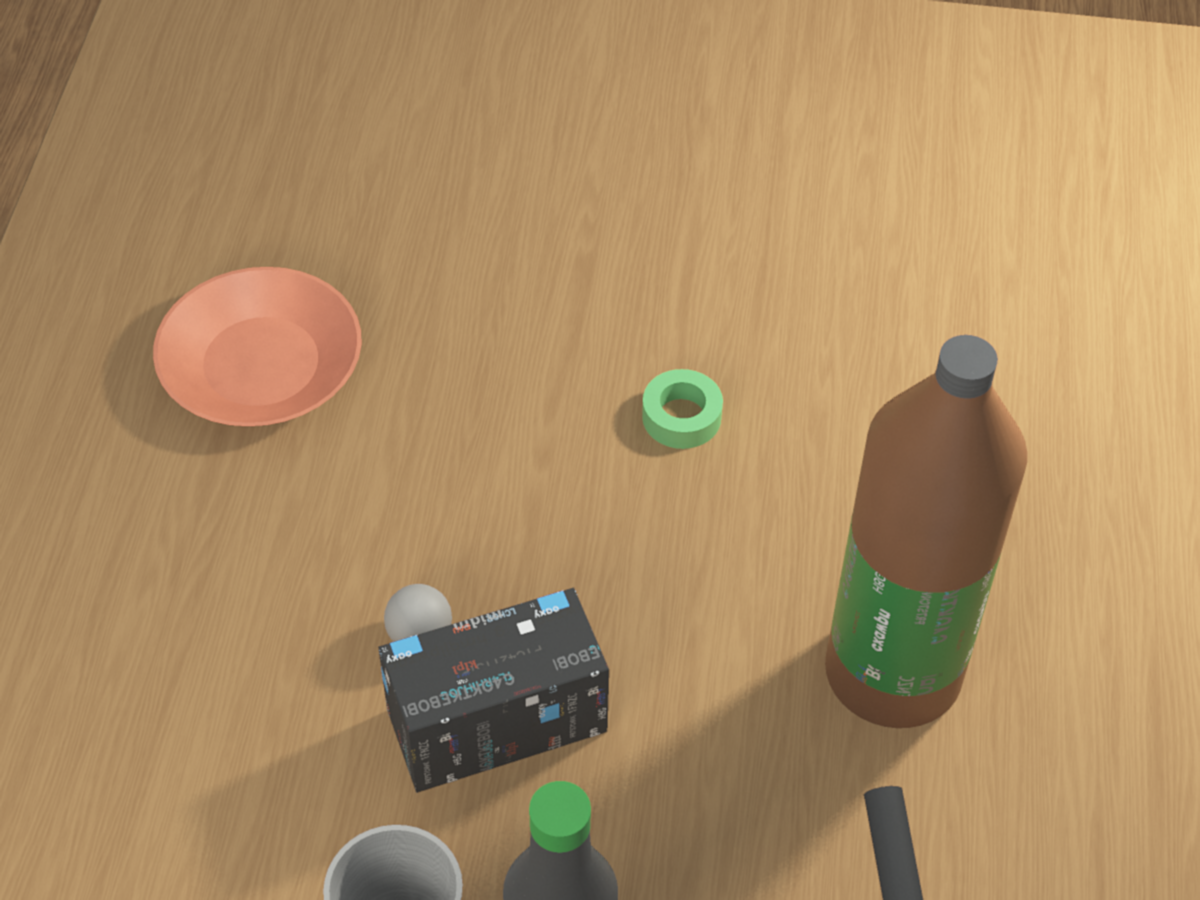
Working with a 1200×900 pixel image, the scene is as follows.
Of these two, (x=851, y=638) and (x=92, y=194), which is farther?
(x=92, y=194)

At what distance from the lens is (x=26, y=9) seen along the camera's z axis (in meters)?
2.770

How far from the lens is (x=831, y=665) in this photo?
4.304 ft

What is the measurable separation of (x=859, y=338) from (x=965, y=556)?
368 millimetres

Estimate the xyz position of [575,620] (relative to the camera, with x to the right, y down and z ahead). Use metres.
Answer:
(-0.015, 0.103, 1.262)

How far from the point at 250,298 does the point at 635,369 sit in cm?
28.1

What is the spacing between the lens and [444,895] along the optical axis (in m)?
1.166

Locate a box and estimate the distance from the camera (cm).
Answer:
[495,689], 123.2 cm

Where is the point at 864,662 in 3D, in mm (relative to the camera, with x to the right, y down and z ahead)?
(160, 128, 1264)

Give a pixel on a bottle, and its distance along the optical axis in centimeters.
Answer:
[925,540], 114.5 centimeters

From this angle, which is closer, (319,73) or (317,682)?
(317,682)

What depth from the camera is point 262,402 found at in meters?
1.451

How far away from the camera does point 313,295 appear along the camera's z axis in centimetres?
149.4

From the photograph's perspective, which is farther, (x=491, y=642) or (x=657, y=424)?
(x=657, y=424)

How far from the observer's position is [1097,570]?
4.529 feet

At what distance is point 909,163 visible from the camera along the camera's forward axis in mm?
1604

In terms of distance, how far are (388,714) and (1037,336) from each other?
54.5 cm

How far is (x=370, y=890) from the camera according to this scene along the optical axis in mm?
1176

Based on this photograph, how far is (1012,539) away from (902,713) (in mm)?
170
